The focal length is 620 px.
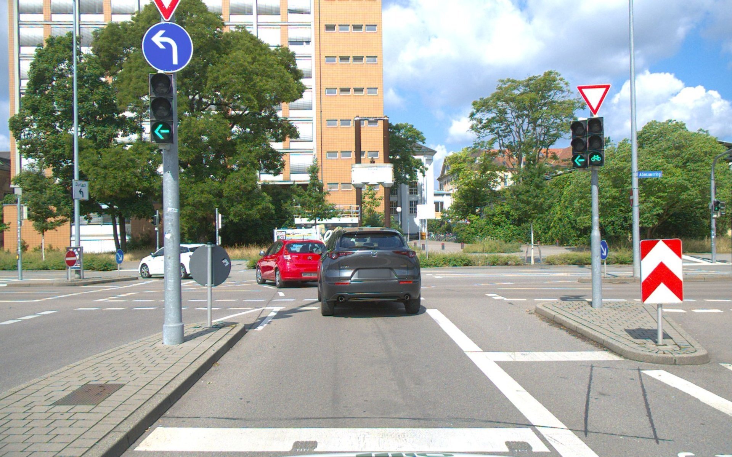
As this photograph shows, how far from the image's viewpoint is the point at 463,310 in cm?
1135

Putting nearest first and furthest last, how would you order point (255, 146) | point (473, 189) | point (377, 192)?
point (255, 146) → point (377, 192) → point (473, 189)

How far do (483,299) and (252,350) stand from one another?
6634mm

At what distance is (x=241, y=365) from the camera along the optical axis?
7016mm

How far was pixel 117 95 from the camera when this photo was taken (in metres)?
53.4

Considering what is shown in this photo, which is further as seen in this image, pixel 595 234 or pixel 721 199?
pixel 595 234

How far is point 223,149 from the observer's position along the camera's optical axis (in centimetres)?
4903

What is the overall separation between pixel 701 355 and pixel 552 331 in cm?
236

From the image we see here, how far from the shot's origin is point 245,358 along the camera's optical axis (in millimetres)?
7324

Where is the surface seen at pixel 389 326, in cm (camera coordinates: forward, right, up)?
(965, 27, -153)

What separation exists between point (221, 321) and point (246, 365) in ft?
11.0

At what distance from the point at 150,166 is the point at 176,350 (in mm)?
39040

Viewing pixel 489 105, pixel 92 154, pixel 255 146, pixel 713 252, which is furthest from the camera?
pixel 489 105

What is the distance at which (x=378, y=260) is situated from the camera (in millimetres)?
10244

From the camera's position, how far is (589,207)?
39.9 m

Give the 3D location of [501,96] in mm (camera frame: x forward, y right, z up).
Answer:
(59933, 12657, 11917)

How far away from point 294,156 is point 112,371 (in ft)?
223

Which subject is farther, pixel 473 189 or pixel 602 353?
pixel 473 189

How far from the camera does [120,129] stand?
44.5 meters

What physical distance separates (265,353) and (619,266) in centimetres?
454

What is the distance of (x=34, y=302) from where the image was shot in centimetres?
1532

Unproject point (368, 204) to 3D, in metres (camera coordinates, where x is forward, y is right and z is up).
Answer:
(61.22, -0.31, 1.94)

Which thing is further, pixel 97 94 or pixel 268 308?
pixel 97 94
